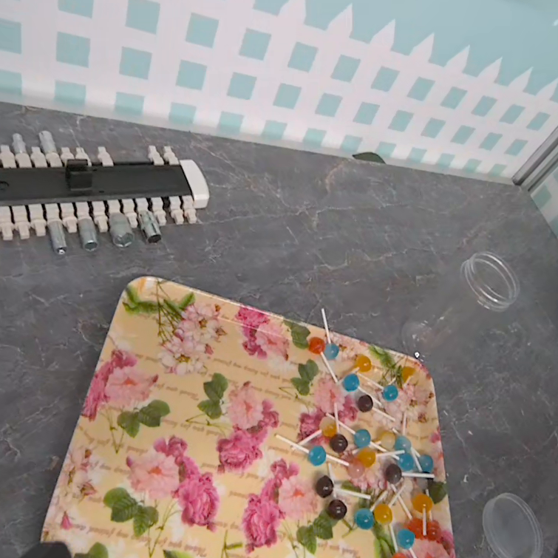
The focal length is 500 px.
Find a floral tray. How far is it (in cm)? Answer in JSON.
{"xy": [187, 509], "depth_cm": 33.7}
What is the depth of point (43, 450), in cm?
32.5
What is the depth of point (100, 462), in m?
0.33
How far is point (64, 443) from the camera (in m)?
0.33
